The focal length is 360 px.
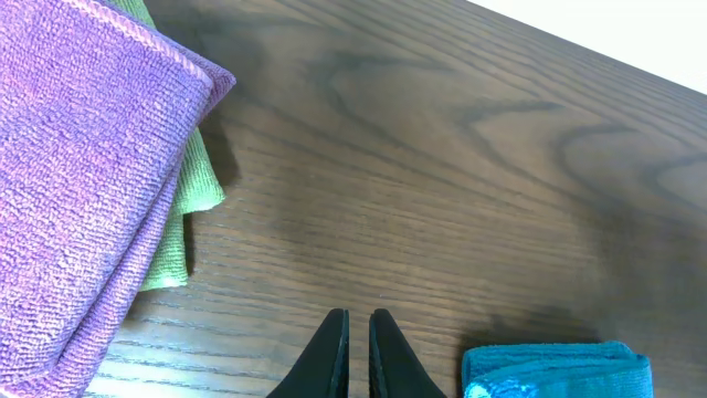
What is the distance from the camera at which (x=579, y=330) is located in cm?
27.9

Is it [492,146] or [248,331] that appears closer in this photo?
[248,331]

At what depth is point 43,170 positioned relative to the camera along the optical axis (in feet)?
0.36

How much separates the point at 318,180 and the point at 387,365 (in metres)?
0.17

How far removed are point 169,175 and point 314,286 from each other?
112 mm

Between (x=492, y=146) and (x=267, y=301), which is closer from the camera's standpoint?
(x=267, y=301)

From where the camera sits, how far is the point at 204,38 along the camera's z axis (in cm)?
22.2

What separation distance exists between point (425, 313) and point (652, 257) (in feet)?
0.74

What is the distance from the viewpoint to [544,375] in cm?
22.3

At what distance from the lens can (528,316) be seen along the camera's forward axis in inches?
10.49

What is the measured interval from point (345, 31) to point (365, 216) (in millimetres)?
130

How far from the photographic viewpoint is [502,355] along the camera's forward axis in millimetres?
237

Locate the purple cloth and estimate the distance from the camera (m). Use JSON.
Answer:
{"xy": [78, 189], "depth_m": 0.113}

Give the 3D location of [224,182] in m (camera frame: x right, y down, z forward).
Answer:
(-0.079, -0.010, 0.215)

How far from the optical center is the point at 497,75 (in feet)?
0.94

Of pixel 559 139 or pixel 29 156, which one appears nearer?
pixel 29 156

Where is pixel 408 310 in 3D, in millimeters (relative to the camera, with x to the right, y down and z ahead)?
(34, 73, 239)

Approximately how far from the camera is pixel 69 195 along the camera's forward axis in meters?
0.11
